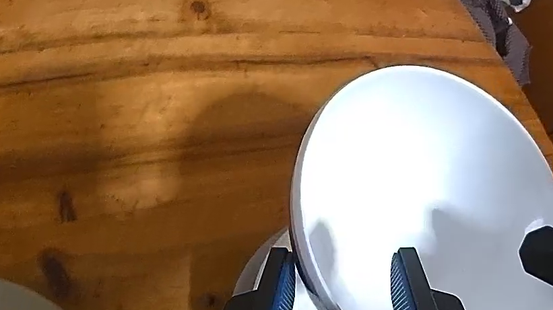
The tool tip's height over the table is 4.0 inches.
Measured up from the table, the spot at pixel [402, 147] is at 4.3 inches.
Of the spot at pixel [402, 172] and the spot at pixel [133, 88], the spot at pixel [133, 88] is lower.
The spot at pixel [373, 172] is 4.2 inches above the table.
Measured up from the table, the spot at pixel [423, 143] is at 4.3 inches.
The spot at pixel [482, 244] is 3.9 inches above the table.
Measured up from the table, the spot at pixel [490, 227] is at 4.1 inches.
